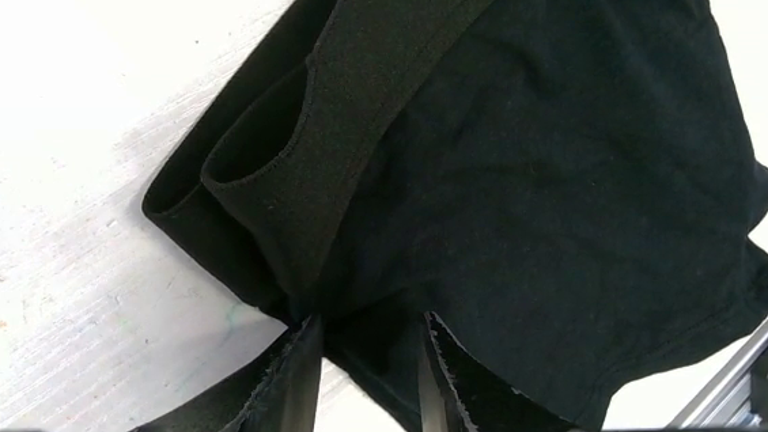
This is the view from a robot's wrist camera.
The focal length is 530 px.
Looking at this frame, how far are the fingertips from the underwear seen at <553, 173> (cm)?
Answer:
Roughly 8.0 centimeters.
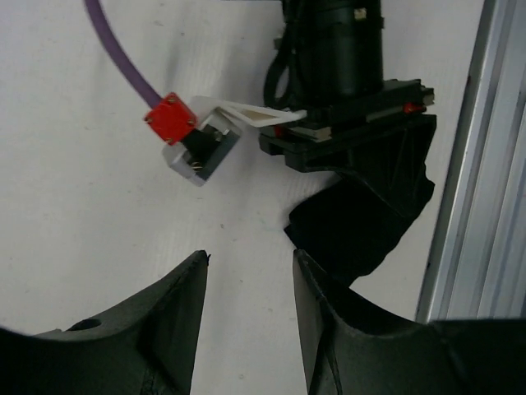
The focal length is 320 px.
Looking at this frame, how far are the fingertips from the underwear seen at <362, 222> (cm)?
Answer:
Roughly 13.8 centimeters.
